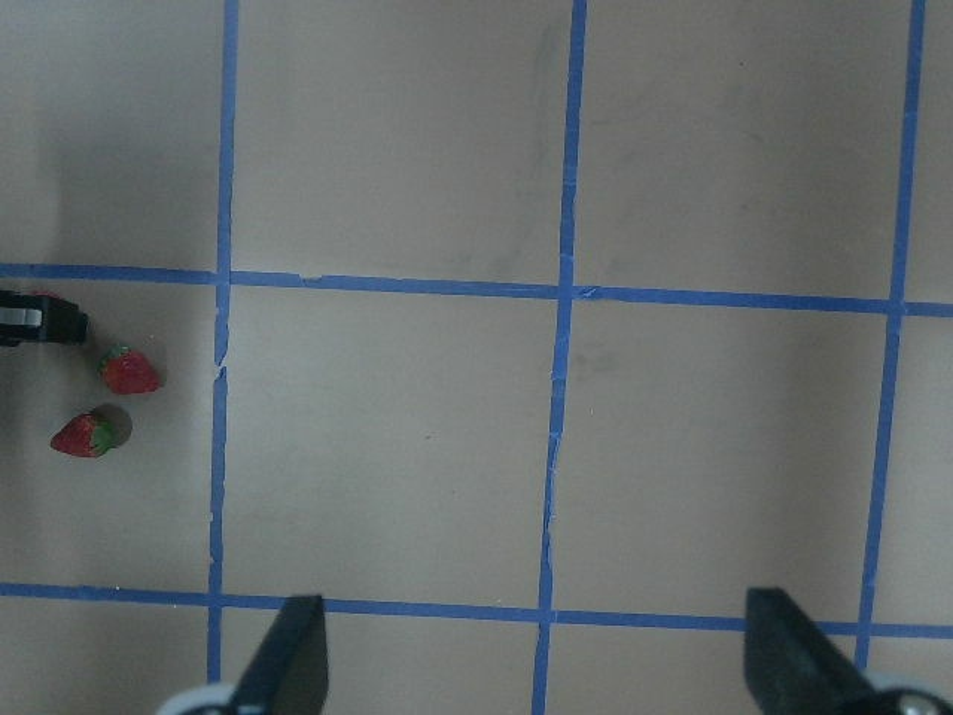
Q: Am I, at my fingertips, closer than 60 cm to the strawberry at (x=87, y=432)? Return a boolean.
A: True
